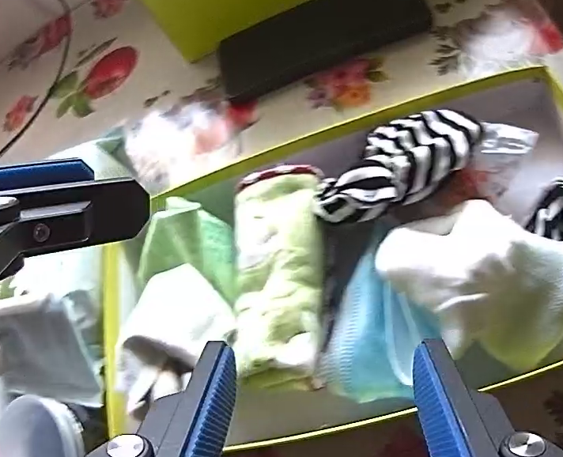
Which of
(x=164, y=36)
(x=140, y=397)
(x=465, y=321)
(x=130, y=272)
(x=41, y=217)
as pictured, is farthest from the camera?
(x=164, y=36)

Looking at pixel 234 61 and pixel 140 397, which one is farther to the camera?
pixel 234 61

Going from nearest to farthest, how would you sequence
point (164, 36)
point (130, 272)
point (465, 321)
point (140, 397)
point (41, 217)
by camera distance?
point (41, 217) < point (465, 321) < point (140, 397) < point (130, 272) < point (164, 36)

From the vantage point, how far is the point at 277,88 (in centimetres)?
34.3

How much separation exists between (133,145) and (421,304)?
277 millimetres

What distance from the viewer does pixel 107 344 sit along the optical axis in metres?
0.263

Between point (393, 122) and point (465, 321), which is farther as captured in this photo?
point (393, 122)

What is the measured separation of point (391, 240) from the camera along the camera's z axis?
0.668 ft

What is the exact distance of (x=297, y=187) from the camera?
9.89 inches

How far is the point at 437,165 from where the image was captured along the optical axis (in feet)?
0.661

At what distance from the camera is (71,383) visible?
0.877 feet

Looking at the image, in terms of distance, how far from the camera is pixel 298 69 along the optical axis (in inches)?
13.15

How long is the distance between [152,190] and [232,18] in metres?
0.152

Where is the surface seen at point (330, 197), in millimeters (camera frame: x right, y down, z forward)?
(23, -15, 225)

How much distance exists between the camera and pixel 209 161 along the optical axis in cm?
33.8

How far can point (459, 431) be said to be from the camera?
80 millimetres

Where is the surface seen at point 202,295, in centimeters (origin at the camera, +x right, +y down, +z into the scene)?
(-4.0, 3.4, 24.5)

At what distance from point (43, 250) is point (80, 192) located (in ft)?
0.066

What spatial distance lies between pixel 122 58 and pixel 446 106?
335mm

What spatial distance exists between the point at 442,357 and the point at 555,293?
10.2 centimetres

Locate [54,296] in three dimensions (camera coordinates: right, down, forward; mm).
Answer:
(-130, 38, 256)

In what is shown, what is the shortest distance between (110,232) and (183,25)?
10.95 inches

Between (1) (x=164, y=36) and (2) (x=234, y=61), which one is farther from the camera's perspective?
(1) (x=164, y=36)
